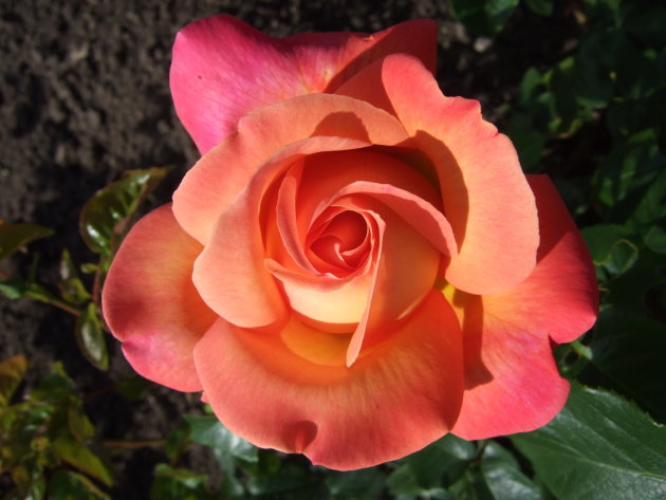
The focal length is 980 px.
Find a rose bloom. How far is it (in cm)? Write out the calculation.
Position in the image: (348, 253)
Edges: (170, 84), (559, 405)
Size in pixels = √((559 - 170)² + (405 - 84)²) = 504 px
True size ≈ 9.6 cm
Distance = focal length · true size / size in pixels = 980 · 9.6 / 504 = 18.7 cm
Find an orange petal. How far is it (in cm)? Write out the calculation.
Position in the image: (336, 394)
Edges: (205, 390), (461, 386)
Size in pixels = √((461 - 205)² + (390 - 386)²) = 256 px
True size ≈ 4.8 cm
Distance = focal length · true size / size in pixels = 980 · 4.8 / 256 = 18.4 cm
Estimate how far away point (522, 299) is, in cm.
19.3
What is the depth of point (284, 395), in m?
0.187
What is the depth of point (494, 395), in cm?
19.4
